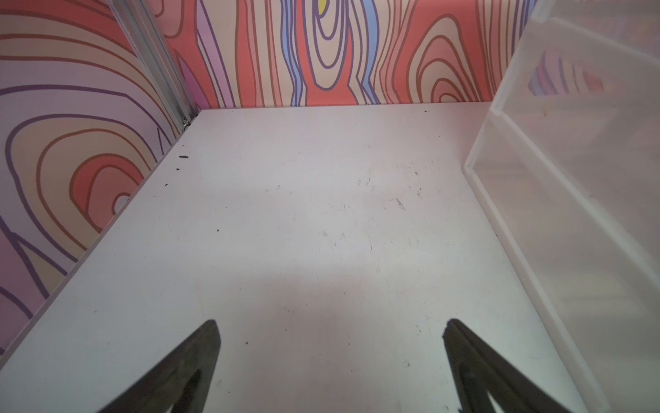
From the look of it, the spot at pixel (109, 280) is 20 centimeters from the camera.
The spot at pixel (264, 143) sits 33 centimeters from the camera.
Seen from the camera, the spot at pixel (466, 14) lies further off than the spot at pixel (425, 205) by about 9 centimeters.
Measured from the camera, the spot at pixel (137, 150) is 35 centimeters away.
The spot at pixel (183, 202) is at a depth of 26 centimeters.
